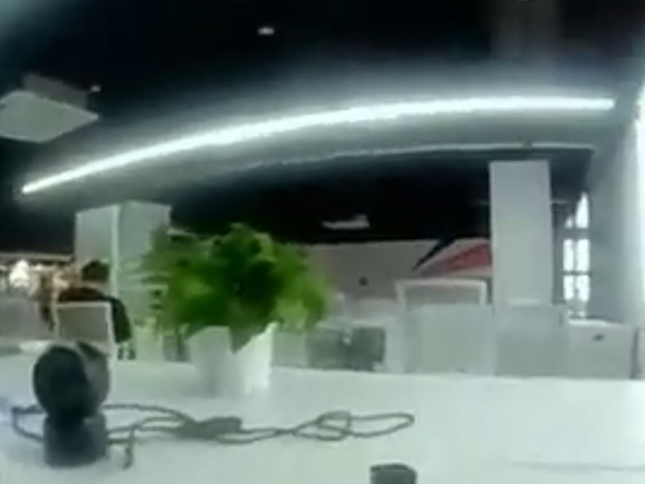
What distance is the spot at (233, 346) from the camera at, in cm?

89.4 cm

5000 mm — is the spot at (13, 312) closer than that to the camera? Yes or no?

Yes

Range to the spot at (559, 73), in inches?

140.3 in

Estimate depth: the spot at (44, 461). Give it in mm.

496 mm

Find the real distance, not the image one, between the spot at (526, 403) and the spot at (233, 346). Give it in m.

0.538 m

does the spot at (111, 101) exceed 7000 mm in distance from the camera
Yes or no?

No

